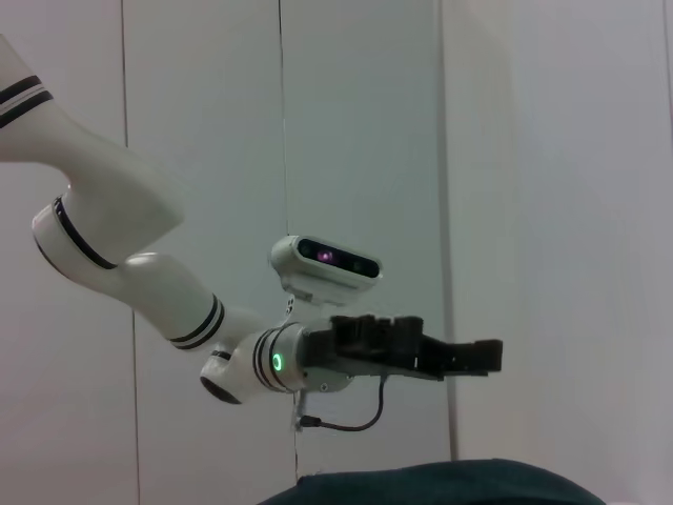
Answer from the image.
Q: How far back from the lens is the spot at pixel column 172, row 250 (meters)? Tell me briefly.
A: About 1.27m.
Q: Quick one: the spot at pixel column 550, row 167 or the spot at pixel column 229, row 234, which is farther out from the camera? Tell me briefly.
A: The spot at pixel column 229, row 234 is more distant.
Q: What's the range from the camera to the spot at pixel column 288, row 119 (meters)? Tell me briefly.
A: 1.27m.
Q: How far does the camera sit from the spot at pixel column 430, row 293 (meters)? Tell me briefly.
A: Roughly 1.30m from the viewpoint.
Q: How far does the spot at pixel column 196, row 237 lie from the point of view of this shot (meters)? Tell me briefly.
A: Close to 1.27m.
